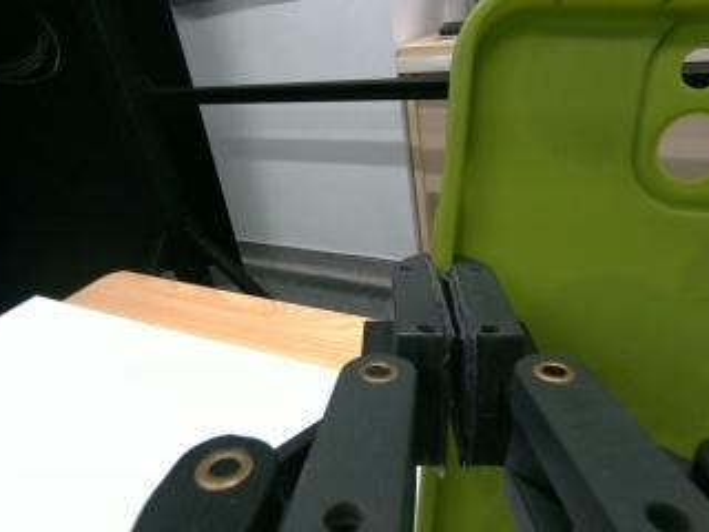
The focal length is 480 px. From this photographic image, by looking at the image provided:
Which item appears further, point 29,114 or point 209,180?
point 209,180

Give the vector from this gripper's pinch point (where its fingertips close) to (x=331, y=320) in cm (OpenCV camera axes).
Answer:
(-4.2, 4.7, 38.5)

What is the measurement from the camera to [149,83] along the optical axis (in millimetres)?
1389

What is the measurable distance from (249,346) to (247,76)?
1233 millimetres

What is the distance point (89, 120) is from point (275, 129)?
1.699ft

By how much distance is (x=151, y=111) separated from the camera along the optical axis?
1.415 metres

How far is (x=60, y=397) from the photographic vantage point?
1.408ft

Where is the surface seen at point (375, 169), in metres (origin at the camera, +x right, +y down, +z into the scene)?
(0.068, -0.299, 1.492)

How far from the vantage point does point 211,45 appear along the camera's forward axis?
59.17 inches

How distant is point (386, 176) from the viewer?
1.486 meters

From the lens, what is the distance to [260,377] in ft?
1.341

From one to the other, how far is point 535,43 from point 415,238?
1474mm

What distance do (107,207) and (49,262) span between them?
0.213 metres

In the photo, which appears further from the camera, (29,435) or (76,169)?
(76,169)

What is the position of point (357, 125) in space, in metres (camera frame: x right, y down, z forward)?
(0.013, -0.421, 1.442)

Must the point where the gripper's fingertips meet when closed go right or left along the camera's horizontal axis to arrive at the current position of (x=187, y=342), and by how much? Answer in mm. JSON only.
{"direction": "left", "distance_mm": 177}

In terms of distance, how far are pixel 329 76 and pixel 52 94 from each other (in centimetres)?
71.3

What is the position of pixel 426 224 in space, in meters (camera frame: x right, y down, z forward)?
(0.232, -0.131, 1.520)

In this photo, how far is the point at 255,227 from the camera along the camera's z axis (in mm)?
1876

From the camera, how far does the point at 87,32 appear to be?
1.287 metres

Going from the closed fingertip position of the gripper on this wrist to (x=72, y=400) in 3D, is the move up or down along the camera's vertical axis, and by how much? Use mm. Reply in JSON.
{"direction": "down", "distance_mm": 105}

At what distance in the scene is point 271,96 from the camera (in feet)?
3.823

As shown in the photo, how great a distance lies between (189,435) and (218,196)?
48.25 inches

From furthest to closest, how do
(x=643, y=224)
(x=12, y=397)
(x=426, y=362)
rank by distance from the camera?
1. (x=12, y=397)
2. (x=643, y=224)
3. (x=426, y=362)

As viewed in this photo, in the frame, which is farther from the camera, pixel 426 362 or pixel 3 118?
pixel 3 118

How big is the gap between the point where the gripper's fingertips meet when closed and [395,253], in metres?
1.525

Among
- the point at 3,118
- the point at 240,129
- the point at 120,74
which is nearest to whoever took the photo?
the point at 3,118
